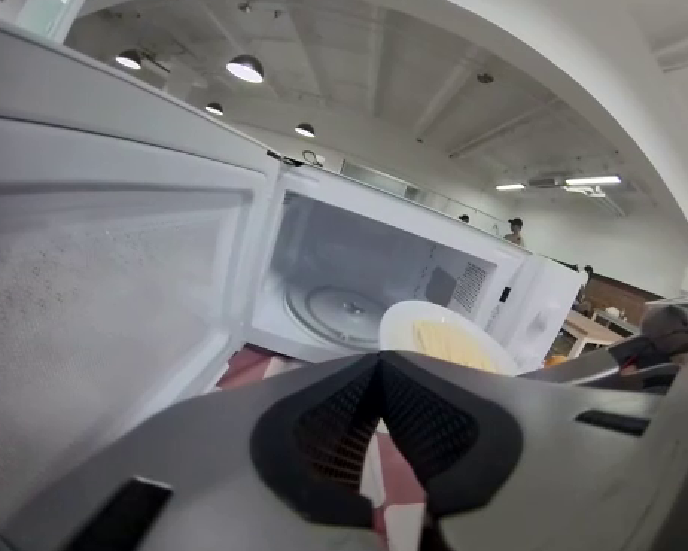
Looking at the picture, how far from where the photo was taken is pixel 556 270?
8.39 inches

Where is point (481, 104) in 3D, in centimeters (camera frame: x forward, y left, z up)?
(213.9, -180.9, 226.0)

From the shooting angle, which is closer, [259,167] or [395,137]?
[259,167]

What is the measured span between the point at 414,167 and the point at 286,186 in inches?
184.48

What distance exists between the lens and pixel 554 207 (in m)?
3.42

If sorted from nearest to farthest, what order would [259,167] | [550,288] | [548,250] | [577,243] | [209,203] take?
[209,203] < [259,167] < [550,288] < [577,243] < [548,250]

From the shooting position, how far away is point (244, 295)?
0.25 m

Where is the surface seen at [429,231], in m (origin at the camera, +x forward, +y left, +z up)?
(0.234, -0.095, 0.048)

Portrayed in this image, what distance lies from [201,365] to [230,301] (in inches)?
2.62

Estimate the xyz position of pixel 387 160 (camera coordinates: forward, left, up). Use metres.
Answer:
(4.102, -0.861, 2.334)

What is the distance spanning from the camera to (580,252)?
2852mm

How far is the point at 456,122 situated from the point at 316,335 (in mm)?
3979

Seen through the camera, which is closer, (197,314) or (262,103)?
(197,314)

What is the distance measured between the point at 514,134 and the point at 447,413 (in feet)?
13.25

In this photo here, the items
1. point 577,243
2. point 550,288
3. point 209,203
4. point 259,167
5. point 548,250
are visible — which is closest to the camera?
point 209,203

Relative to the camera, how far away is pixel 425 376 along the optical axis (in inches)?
3.29

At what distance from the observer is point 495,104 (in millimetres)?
2009

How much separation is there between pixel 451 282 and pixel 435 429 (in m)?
0.32

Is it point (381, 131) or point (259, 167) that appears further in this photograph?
point (381, 131)

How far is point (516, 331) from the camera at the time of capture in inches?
9.49

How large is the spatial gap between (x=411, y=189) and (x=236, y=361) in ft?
15.33

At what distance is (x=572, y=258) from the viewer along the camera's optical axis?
9.826 feet

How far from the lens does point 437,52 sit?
1.60m
